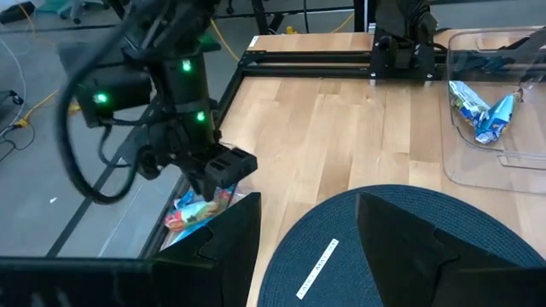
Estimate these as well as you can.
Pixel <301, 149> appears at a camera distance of 53 centimetres.
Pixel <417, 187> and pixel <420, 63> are 27 centimetres apart.
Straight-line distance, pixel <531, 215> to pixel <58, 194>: 243 centimetres.
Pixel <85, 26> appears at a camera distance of 347 centimetres.
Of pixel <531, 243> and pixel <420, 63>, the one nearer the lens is pixel <531, 243>.
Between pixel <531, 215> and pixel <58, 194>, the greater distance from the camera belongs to pixel <58, 194>.
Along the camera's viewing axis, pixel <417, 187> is 43 centimetres out.
